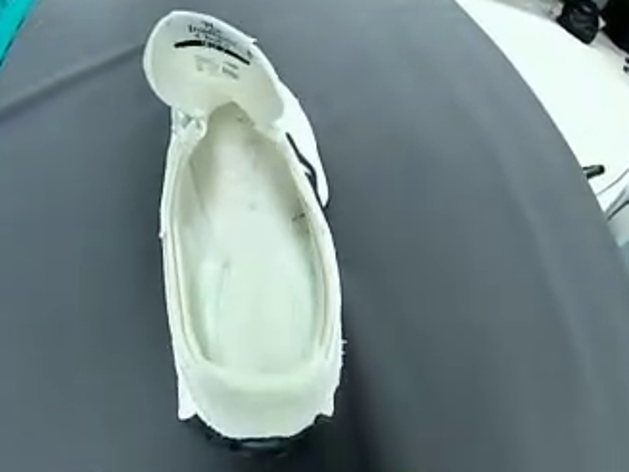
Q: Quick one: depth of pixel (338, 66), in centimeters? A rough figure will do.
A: Roughly 40 centimeters.
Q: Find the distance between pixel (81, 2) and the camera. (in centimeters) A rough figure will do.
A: Roughly 44 centimeters.
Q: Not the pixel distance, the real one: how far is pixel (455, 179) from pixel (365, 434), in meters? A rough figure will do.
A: Roughly 0.23 meters.
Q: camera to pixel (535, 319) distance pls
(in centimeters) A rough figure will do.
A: Roughly 29 centimeters.
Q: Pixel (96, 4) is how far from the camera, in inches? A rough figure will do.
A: Roughly 17 inches.
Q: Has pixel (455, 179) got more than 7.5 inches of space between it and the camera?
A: Yep.
